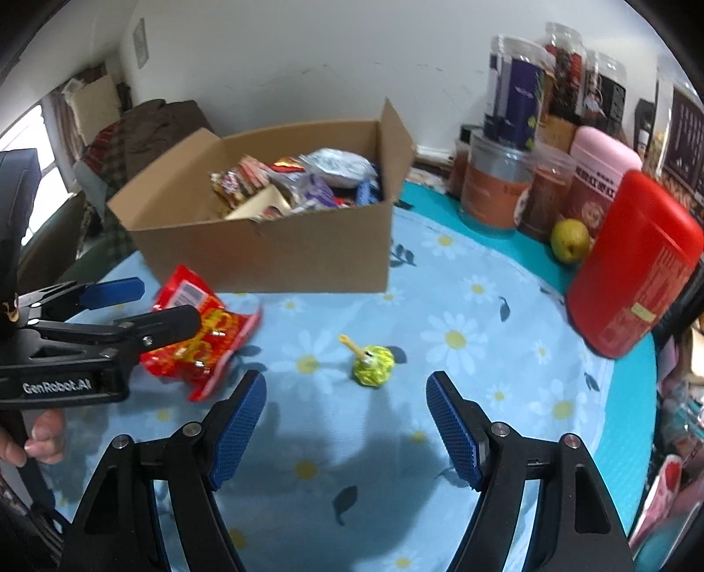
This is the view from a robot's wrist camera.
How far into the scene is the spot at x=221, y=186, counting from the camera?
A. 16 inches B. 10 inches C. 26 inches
B.

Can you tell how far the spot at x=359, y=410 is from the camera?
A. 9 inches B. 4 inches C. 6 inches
C.

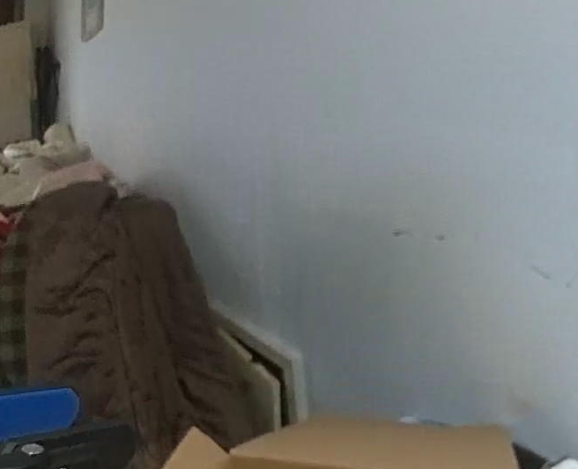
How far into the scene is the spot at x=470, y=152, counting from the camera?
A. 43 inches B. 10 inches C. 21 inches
C.

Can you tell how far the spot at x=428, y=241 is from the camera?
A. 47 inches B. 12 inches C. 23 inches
C.

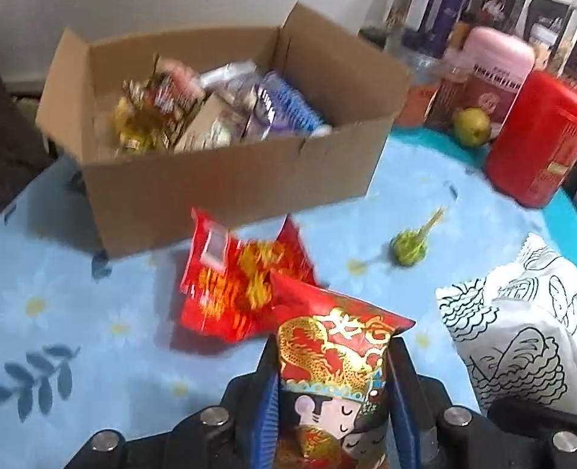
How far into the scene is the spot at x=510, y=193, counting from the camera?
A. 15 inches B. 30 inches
A.

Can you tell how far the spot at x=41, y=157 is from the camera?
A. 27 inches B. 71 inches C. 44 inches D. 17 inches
A.

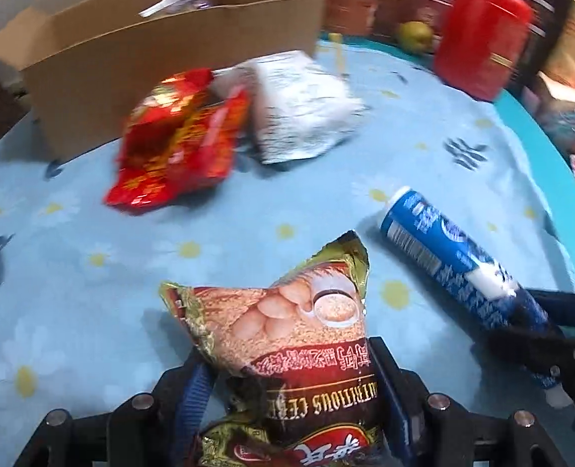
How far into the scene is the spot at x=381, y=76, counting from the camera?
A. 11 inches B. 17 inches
A.

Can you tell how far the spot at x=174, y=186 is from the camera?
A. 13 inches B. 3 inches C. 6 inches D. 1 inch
C.

